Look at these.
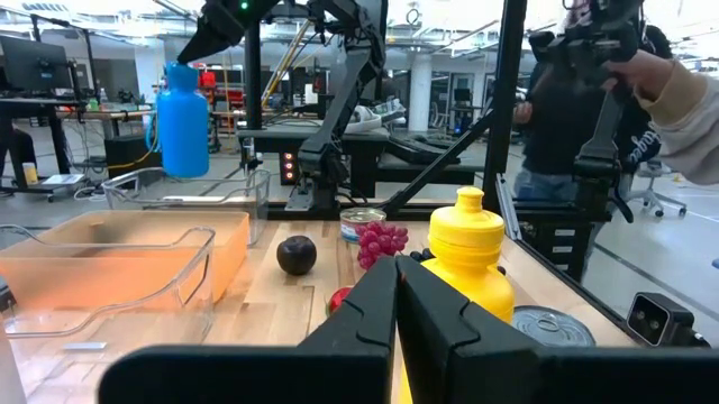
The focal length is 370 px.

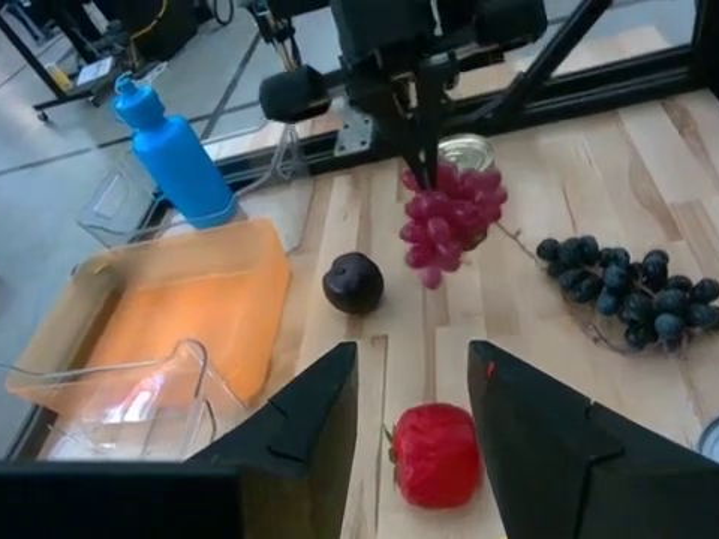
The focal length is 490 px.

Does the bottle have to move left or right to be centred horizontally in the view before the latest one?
right
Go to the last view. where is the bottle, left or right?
left
